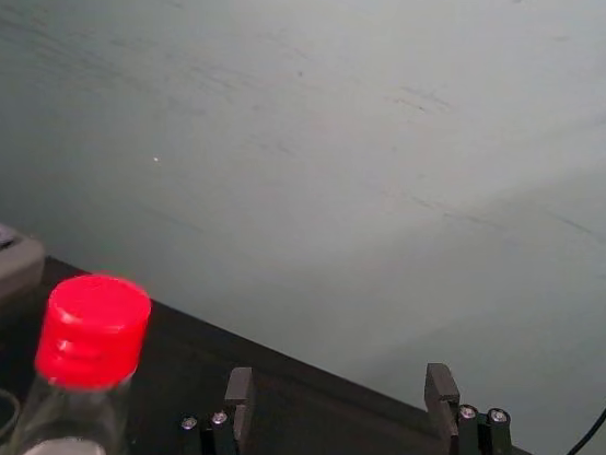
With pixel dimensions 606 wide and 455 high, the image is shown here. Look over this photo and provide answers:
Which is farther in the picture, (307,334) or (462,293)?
(307,334)

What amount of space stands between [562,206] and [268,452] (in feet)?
1.81

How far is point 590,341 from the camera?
68.4 cm

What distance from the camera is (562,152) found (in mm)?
606

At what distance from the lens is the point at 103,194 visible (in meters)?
0.73

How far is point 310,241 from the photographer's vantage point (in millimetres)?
702

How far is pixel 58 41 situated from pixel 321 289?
1.879ft

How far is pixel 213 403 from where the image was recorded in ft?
1.11

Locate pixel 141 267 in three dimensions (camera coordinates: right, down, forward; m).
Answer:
(-0.284, 0.070, 0.764)

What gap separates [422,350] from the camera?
28.78 inches

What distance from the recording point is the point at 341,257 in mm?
702

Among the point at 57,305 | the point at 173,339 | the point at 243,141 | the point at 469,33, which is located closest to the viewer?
the point at 57,305

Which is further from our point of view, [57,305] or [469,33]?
[469,33]

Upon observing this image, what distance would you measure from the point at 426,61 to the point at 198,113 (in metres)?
0.35

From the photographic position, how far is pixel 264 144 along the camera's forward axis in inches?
26.27

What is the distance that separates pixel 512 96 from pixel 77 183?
0.70m

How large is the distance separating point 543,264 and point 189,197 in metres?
0.57

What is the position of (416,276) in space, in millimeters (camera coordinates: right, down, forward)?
(183, 78, 693)

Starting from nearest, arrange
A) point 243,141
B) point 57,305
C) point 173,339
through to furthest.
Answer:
1. point 57,305
2. point 173,339
3. point 243,141

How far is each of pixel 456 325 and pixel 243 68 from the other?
0.53 meters

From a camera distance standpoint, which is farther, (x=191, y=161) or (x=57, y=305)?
(x=191, y=161)

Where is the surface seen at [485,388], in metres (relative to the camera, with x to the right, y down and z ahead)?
(0.313, 0.278, 0.735)

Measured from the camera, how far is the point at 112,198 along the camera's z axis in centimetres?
73.3
